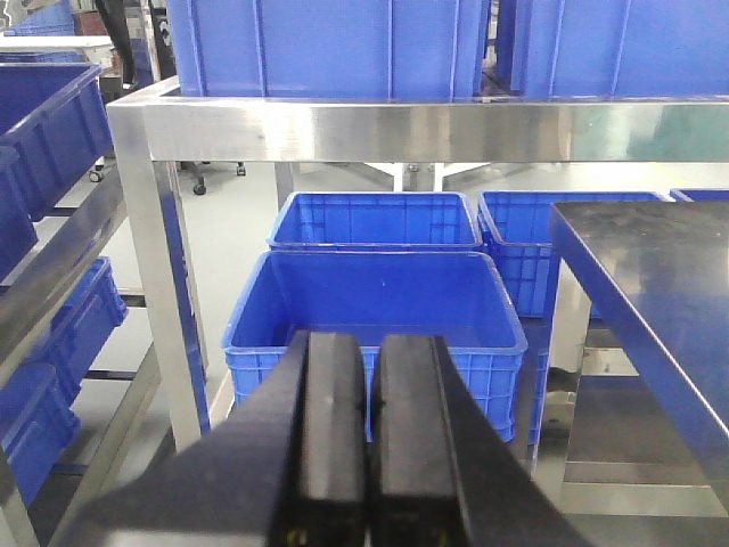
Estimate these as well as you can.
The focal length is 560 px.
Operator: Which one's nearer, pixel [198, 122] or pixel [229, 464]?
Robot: pixel [229, 464]
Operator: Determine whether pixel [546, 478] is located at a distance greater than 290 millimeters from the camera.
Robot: yes
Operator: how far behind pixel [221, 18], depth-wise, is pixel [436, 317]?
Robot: 485 millimeters
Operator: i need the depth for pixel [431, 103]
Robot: 548 millimeters
